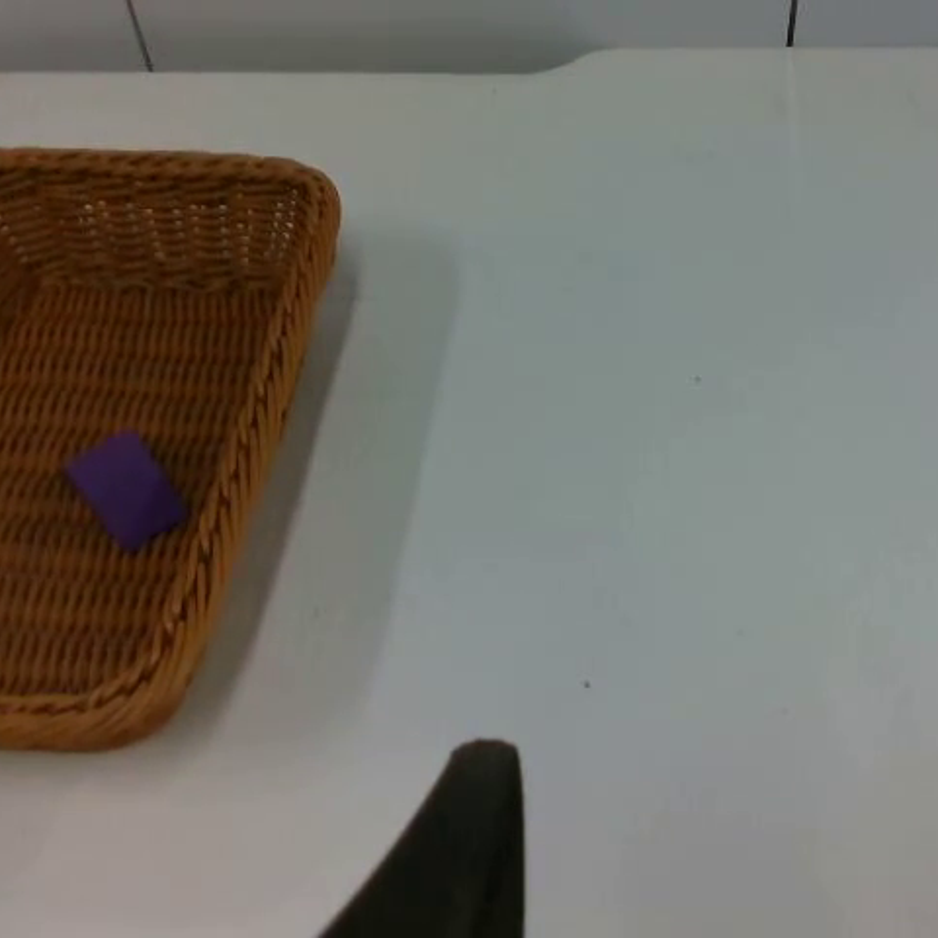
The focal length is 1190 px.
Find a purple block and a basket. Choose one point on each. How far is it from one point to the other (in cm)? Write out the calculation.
Purple block: at (118, 477), depth ~ 47.5 cm
Basket: at (135, 292), depth ~ 59.1 cm
Gap across the image ~ 10.0 cm
Depth gap = 59.1 - 47.5 = 11.6 cm
Straight-line distance = sqrt(gap across the image**2 + depth gap**2) = sqrt(10.0**2 + 11.6**2) = 15.3 cm
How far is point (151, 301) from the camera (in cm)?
58.6
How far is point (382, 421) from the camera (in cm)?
54.0
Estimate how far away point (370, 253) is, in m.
0.618
